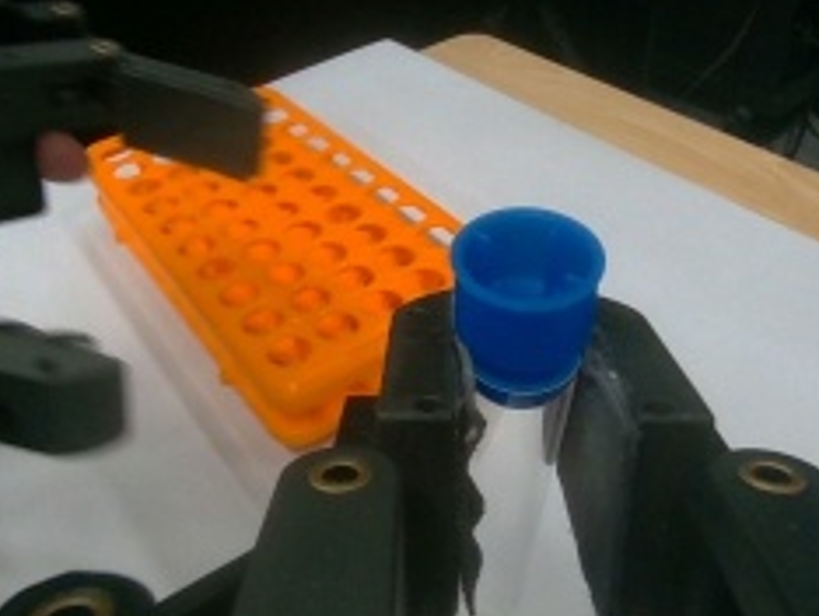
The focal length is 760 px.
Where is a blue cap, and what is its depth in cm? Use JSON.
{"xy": [526, 253], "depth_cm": 7.5}
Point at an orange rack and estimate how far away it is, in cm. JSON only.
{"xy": [285, 257], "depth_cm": 34.8}
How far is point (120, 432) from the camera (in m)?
0.131
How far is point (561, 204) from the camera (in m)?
0.451
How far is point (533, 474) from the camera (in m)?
0.091
